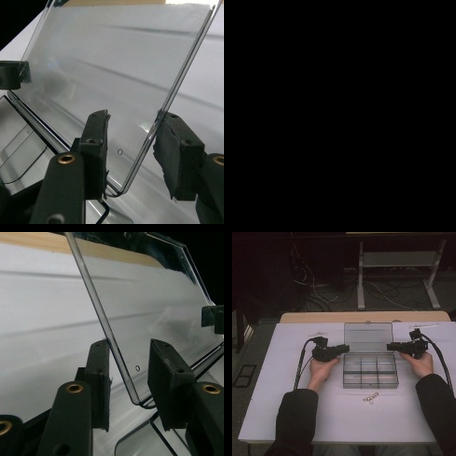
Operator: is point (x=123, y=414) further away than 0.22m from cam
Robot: no
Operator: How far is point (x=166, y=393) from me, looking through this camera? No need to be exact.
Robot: Approximately 0.08m.
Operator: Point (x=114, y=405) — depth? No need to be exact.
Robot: 0.15m.
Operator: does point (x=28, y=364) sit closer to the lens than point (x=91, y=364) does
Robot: no
